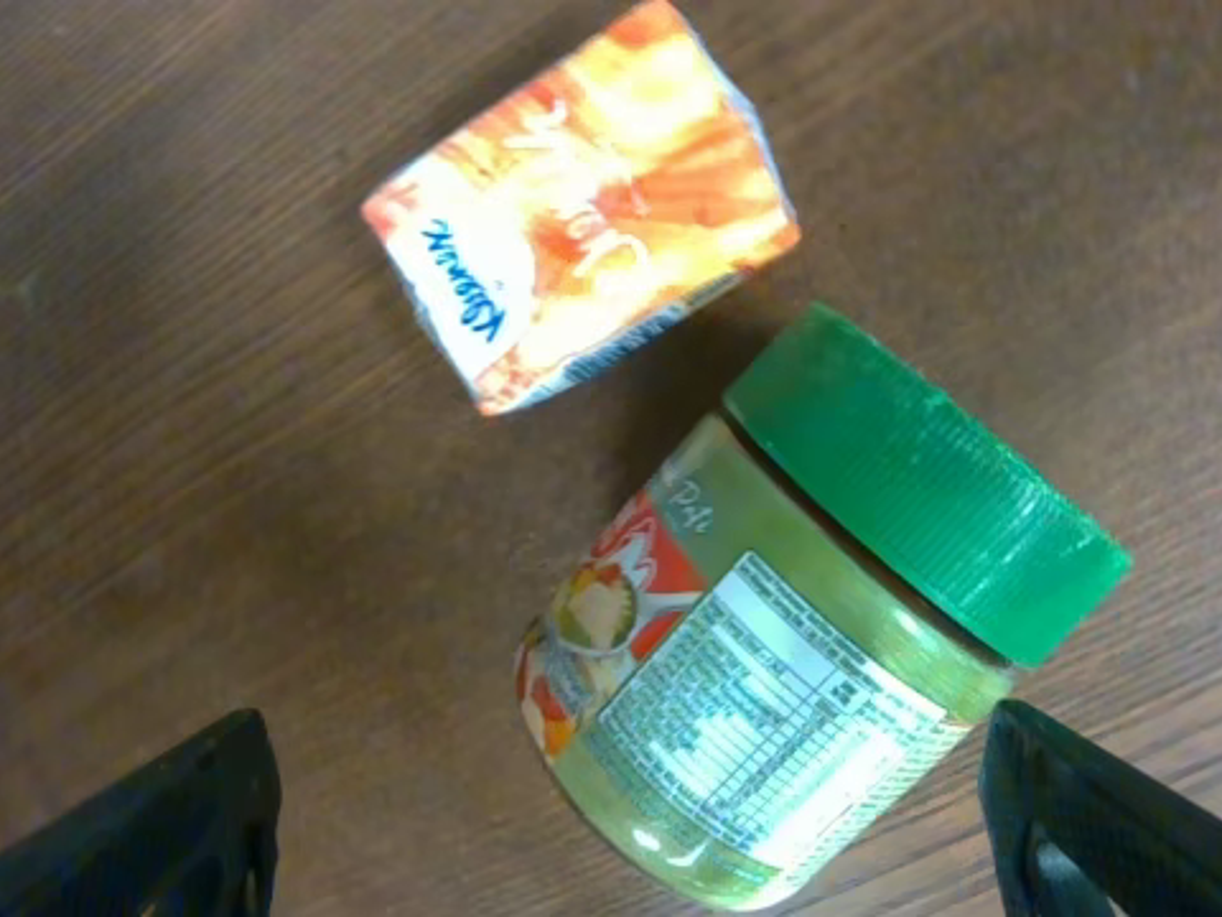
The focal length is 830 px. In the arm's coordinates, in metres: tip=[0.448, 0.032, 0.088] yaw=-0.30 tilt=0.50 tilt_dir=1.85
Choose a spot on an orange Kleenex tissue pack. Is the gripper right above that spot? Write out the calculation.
Orange Kleenex tissue pack: at (589, 212)
Spot straight below the gripper: (676, 686)
Offset right in the picture ~ -0.027 m
Offset up in the picture ~ 0.078 m
Picture right, in the arm's axes = (cos(yaw), sin(yaw)) = (cos(-0.30), sin(-0.30)) = (0.955, -0.296)
Picture up, in the arm's axes = (-sin(yaw), cos(yaw)) = (0.296, 0.955)
Move = offset right * picture right + offset up * picture up = -0.027 * (0.955, -0.296) + 0.078 * (0.296, 0.955) = (-0.003, 0.082) m
New position = tip + move = (0.448, 0.032) + (-0.003, 0.082) = (0.445, 0.114) m
Length of the move = sqrt((-0.003)**2 + 0.082**2) = 0.082 m
Lined up (within 0.02 m)? 0.082 >= 0.02, so no
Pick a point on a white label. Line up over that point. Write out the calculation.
White label: at (775, 734)
Spot straight below the gripper: (676, 686)
Offset right in the picture ~ 0.014 m
Offset up in the picture ~ -0.006 m
Picture right, in the arm's axes = (cos(yaw), sin(yaw)) = (cos(-0.30), sin(-0.30)) = (0.955, -0.296)
Picture up, in the arm's axes = (-sin(yaw), cos(yaw)) = (0.296, 0.955)
Move = offset right * picture right + offset up * picture up = 0.014 * (0.955, -0.296) + (-0.006) * (0.296, 0.955) = (0.012, -0.010) m
New position = tip + move = (0.448, 0.032) + (0.012, -0.010) = (0.460, 0.022) m
Length of the move = sqrt(0.012**2 + (-0.010)**2) = 0.016 m
Lined up already (within 0.02 m)? 0.016 < 0.02, so yes
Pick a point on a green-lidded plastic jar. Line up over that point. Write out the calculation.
Green-lidded plastic jar: at (810, 607)
Spot straight below the gripper: (676, 686)
Offset right in the picture ~ 0.019 m
Offset up in the picture ~ 0.012 m
Picture right, in the arm's axes = (cos(yaw), sin(yaw)) = (cos(-0.30), sin(-0.30)) = (0.955, -0.296)
Picture up, in the arm's axes = (-sin(yaw), cos(yaw)) = (0.296, 0.955)
Move = offset right * picture right + offset up * picture up = 0.019 * (0.955, -0.296) + 0.012 * (0.296, 0.955) = (0.022, 0.006) m
New position = tip + move = (0.448, 0.032) + (0.022, 0.006) = (0.470, 0.038) m
Length of the move = sqrt(0.022**2 + 0.006**2) = 0.023 m
Lined up already (within 0.02 m)? 0.023 >= 0.02, so no
